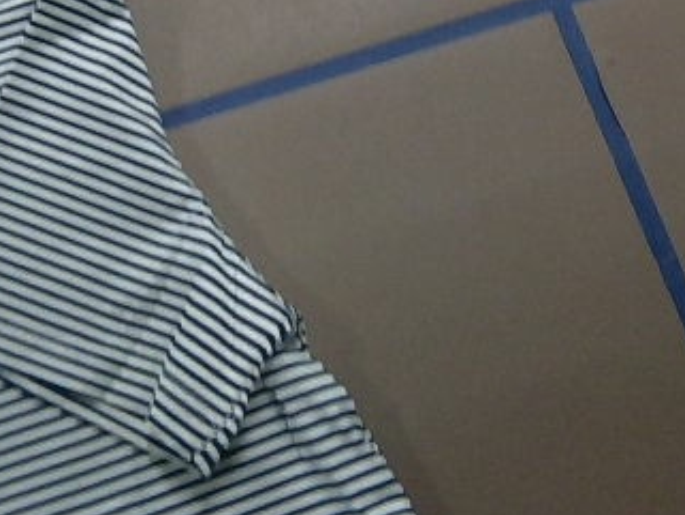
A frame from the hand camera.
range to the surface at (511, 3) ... 47.2 centimetres.
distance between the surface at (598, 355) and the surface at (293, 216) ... 14.6 centimetres.
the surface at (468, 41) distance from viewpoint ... 46.8 centimetres.
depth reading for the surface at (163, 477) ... 42.6 centimetres.
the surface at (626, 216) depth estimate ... 45.6 centimetres.
